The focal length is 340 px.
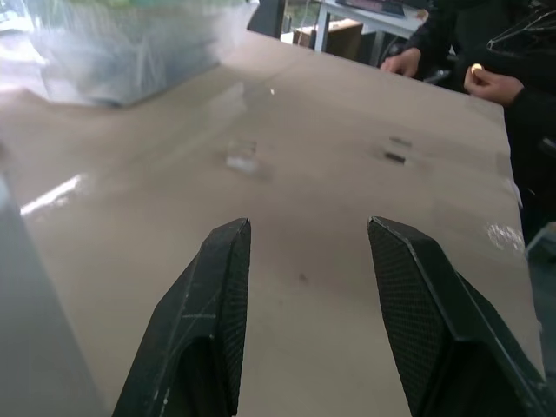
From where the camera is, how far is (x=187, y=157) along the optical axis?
0.336 m

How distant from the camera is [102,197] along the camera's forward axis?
0.273m

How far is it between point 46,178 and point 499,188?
1.466 ft

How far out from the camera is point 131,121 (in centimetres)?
37.6

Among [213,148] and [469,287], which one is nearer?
[469,287]

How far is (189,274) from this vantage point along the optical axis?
2.74 inches

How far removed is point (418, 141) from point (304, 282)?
1.038 ft

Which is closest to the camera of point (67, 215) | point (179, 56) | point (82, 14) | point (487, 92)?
point (67, 215)

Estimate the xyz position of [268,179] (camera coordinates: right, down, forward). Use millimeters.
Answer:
(-10, -27, 322)

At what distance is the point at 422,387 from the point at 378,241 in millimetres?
38

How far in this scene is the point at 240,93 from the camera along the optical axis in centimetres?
48.7

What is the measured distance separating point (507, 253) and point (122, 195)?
12.98 inches

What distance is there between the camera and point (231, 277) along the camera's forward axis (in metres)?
0.069

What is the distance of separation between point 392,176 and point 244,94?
0.246 metres

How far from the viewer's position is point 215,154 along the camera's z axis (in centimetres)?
34.7

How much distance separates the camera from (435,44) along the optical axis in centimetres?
93.0

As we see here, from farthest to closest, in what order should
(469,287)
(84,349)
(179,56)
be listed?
(179,56)
(84,349)
(469,287)

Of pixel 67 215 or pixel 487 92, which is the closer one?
pixel 67 215

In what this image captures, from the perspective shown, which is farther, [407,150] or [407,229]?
[407,150]

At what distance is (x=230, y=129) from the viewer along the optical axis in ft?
1.301

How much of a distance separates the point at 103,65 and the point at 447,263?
392 mm

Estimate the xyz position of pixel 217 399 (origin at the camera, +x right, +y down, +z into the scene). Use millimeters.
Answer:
(-11, 35, 63)

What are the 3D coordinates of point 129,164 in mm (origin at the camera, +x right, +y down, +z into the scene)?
(-137, -40, 314)
